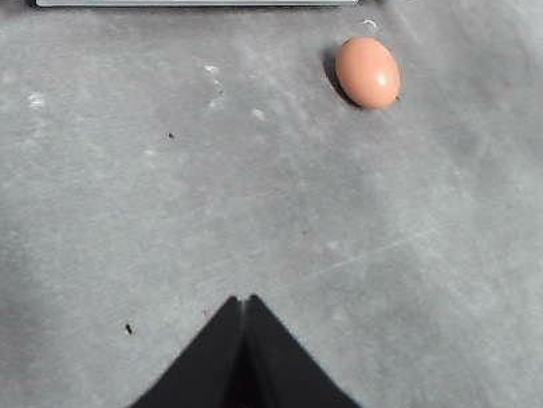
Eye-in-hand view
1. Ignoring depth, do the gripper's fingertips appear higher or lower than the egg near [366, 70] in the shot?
Lower
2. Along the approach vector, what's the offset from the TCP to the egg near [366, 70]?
34.3 centimeters
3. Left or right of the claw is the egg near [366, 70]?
Right
